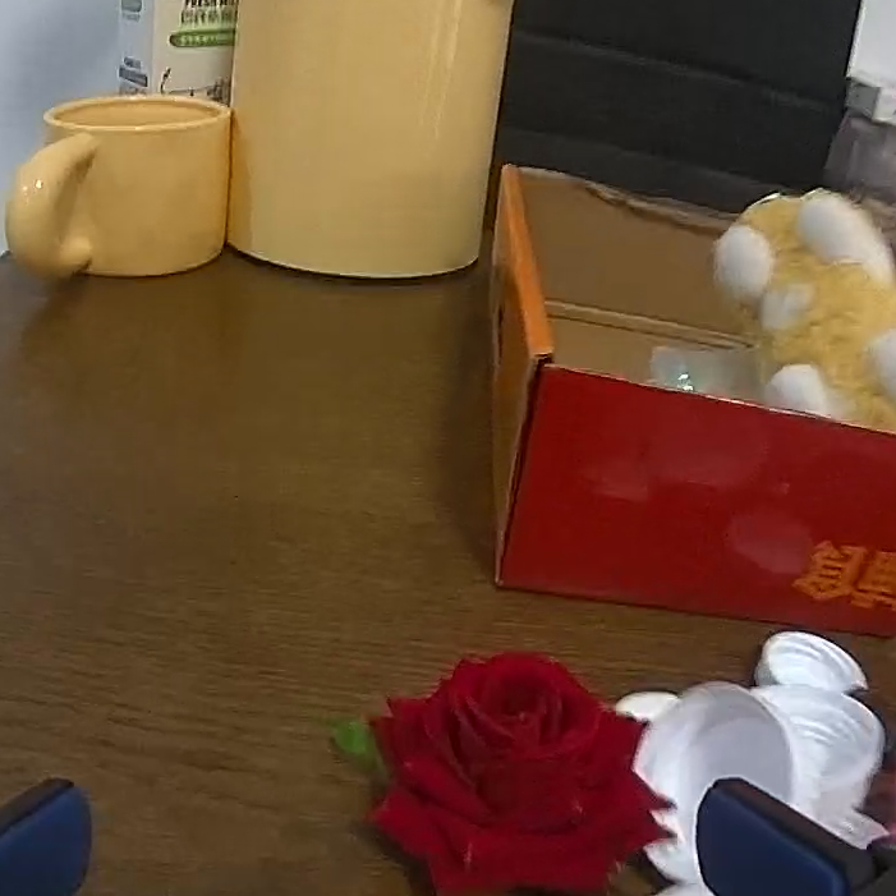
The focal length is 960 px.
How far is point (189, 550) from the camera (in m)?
0.274
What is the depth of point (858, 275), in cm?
24.8
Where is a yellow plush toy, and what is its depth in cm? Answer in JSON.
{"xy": [845, 347], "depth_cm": 23.9}
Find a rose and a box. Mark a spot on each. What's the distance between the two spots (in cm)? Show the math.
Rose: pixel (511, 780), depth: about 17.6 cm
Box: pixel (632, 491), depth: about 24.6 cm
Offset across the image: about 7.2 cm
Depth offset = 24.6 - 17.6 = 7.0 cm
Distance = sqrt(offset across the image^2 + depth offset^2) = sqrt(7.2^2 + 7.0^2) = 10.0 cm
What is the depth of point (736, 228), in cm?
26.8
